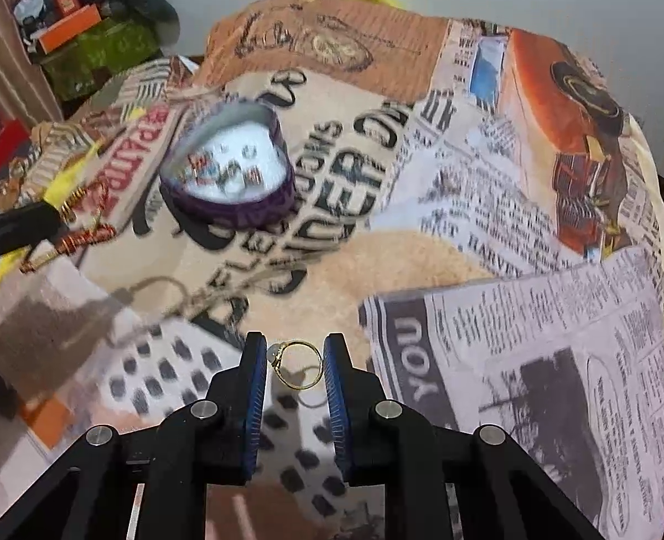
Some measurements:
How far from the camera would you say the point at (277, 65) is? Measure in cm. 38.0cm.
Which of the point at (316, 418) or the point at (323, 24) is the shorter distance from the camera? The point at (316, 418).
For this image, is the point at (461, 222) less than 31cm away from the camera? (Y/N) Y.
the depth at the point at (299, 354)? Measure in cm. 15.3cm.
